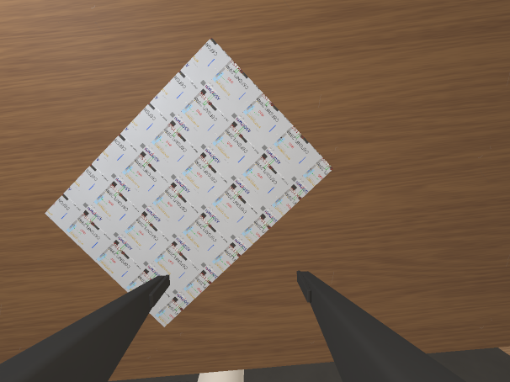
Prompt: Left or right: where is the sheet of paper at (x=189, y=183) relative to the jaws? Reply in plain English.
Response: Looks like left.

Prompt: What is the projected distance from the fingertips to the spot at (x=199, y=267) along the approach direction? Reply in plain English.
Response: Around 11.7 centimetres forward.

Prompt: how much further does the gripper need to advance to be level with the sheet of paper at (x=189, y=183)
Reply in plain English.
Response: 11.7 centimetres ahead.

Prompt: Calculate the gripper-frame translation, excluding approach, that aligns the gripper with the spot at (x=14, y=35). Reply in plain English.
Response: The move is 26.3 centimetres to the left and 23.5 centimetres up.

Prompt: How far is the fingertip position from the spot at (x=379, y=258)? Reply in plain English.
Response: I estimate 21.1 centimetres.

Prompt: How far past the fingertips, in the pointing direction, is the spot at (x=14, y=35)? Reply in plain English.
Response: The spot at (x=14, y=35): 12.0 centimetres.

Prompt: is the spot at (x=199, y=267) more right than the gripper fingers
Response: no

